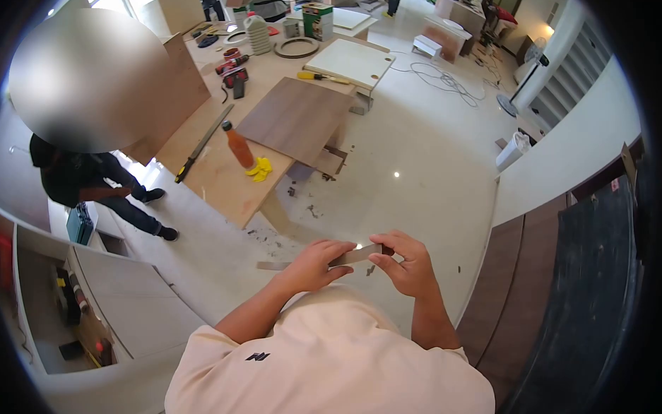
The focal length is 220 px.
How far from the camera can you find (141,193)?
1.29 meters

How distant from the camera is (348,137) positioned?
1.67 meters

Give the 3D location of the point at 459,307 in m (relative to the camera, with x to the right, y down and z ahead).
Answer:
(0.966, 0.735, 1.283)

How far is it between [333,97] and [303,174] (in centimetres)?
79.6

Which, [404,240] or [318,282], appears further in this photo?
[318,282]

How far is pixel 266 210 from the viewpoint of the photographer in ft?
3.97

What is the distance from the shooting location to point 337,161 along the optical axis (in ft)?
5.17

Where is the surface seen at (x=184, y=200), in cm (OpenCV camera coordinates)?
(-115.6, -5.6, 144.6)

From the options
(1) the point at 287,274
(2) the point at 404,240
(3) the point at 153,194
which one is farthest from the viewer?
(3) the point at 153,194

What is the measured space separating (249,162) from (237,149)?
93mm

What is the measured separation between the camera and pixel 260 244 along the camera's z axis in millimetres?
1380

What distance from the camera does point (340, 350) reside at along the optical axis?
0.24 m

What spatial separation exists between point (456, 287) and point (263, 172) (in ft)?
4.99

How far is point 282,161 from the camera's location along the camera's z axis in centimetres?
71.9

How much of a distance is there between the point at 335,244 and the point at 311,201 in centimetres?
110.1

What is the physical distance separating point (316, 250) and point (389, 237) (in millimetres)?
143

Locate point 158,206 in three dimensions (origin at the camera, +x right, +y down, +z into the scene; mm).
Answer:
(-1438, -13, 1405)

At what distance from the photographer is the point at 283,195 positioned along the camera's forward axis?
4.834ft

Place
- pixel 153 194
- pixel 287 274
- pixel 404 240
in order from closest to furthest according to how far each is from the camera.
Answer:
1. pixel 404 240
2. pixel 287 274
3. pixel 153 194

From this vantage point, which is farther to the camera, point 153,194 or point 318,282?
point 153,194

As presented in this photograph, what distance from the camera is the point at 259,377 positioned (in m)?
0.18

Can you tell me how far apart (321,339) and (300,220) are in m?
1.20
